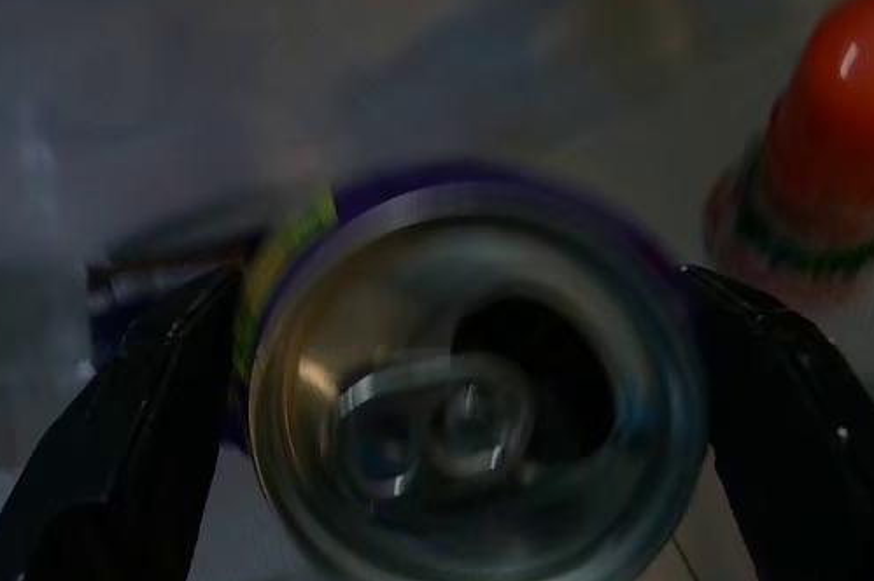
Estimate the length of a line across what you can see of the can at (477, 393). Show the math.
Physical span ~ 5.9 cm
Opposite edges: (240, 393), (703, 393)
Apparent span = 703 - 240 = 463 px
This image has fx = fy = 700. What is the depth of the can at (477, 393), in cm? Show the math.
Depth = focal length * physical span / apparent span = 700 * 5.9 / 463 = 8.9 cm
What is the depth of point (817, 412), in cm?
7.2
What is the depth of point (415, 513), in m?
0.088
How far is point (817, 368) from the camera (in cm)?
7.6
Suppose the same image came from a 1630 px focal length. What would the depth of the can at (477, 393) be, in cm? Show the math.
Depth = focal length * physical span / apparent span = 1630 * 5.9 / 463 = 20.8 cm
